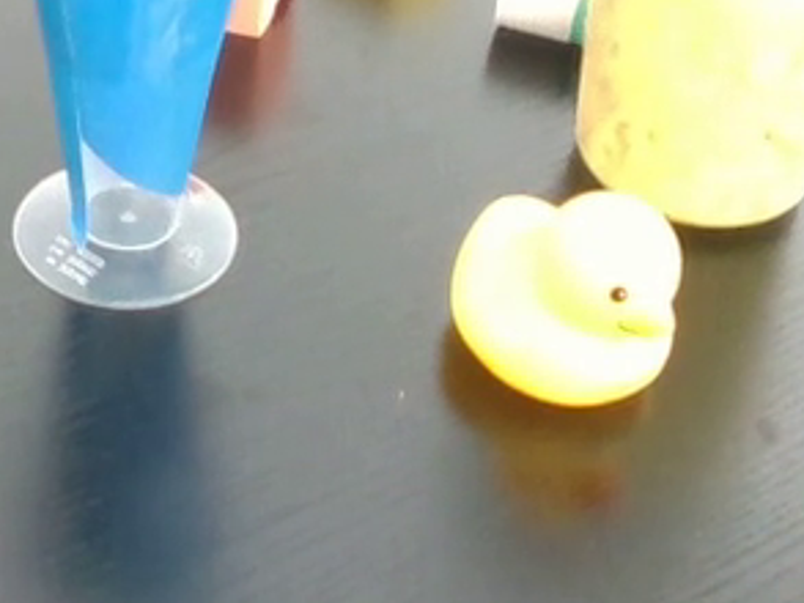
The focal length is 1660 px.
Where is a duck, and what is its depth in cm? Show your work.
Pixel: (569, 297)
Opposite edges: (452, 285), (673, 308)
Apparent size = √((673 - 452)² + (308 - 285)²) = 222 px
Actual size ≈ 4.9 cm
Depth = focal length × actual size / apparent size = 1660 × 4.9 / 222 = 36.6 cm
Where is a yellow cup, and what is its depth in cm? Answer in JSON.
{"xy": [747, 47], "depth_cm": 38.0}
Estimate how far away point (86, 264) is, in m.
0.39
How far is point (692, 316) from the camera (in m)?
0.40
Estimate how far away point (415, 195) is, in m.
0.42
